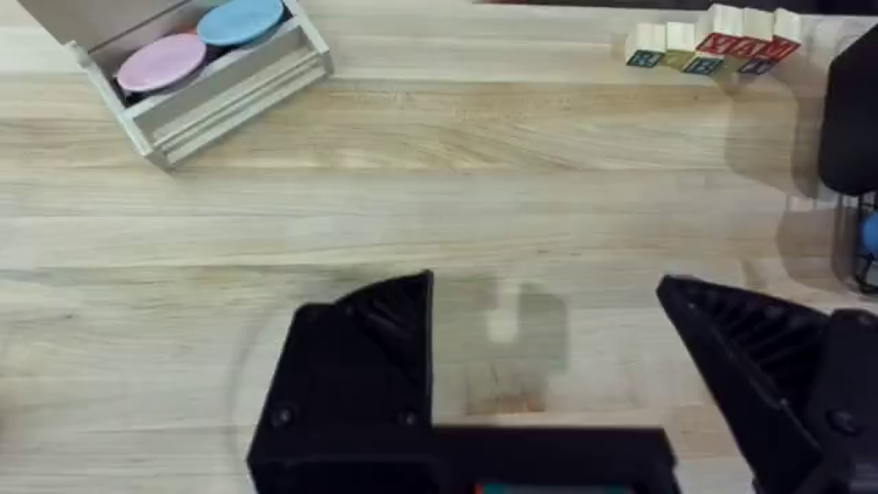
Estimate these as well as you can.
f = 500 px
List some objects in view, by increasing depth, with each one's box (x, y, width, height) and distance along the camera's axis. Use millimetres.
pink round lid: [117, 33, 89, 59], 439 mm
white wooden box: [21, 0, 312, 170], 453 mm
wooden letter block: [696, 4, 48, 51], 468 mm
wooden letter block: [727, 8, 48, 51], 473 mm
wooden letter block: [755, 8, 48, 54], 473 mm
blue ball: [862, 213, 16, 44], 479 mm
wooden letter block: [626, 23, 41, 46], 493 mm
black wire basket: [853, 192, 25, 103], 495 mm
wooden letter block: [663, 22, 33, 48], 496 mm
wooden letter block: [683, 52, 41, 23], 507 mm
wooden letter block: [738, 58, 38, 17], 517 mm

